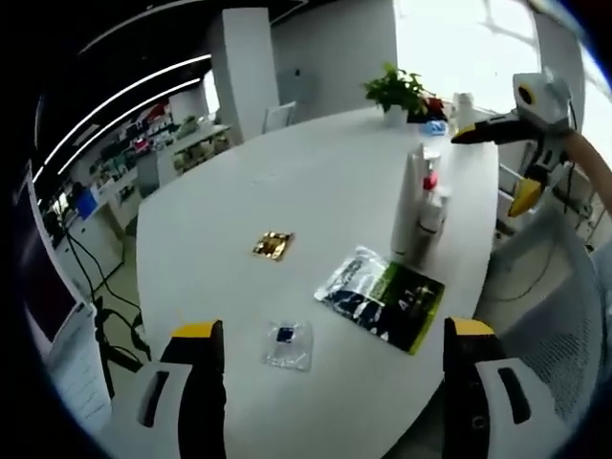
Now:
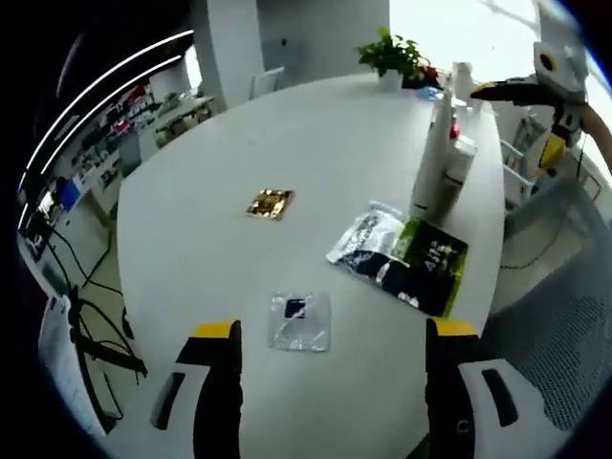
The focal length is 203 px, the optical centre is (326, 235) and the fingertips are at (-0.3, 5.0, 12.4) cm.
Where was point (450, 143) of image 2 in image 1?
[424, 195]
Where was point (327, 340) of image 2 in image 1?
[308, 361]
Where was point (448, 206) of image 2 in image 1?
[425, 250]
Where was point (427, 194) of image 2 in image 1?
[404, 242]
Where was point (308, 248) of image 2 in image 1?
[300, 286]
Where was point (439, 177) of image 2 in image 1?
[413, 227]
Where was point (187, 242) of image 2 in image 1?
[201, 272]
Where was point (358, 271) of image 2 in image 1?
[339, 308]
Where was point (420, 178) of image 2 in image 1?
[395, 228]
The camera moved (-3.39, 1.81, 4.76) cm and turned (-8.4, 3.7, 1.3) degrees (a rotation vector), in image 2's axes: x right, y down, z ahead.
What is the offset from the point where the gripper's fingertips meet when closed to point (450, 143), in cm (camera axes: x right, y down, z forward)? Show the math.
Match in image 1: (424, 195)
Lens distortion: too large to triangulate
Estimated depth: about 18.6 cm
Right of the camera: about 14.5 cm
Down from the camera: about -10.7 cm
From the fingertips = (right, down, depth) - fingertips = (14.5, -10.7, 18.6) - (-0.3, 5.0, 12.4) = (14.8, -15.7, 6.2) cm
Between the fingers? no
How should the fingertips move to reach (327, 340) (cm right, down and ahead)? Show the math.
Match in image 1: (308, 361)
Lens distortion: too large to triangulate
Estimated depth: about 18.0 cm
Right of the camera: about 0.2 cm
Down from the camera: about 10.3 cm
From the fingertips = (right, down, depth) - fingertips = (0.2, 10.3, 18.0) - (-0.3, 5.0, 12.4) = (0.5, 5.3, 5.6) cm
Between the fingers? no
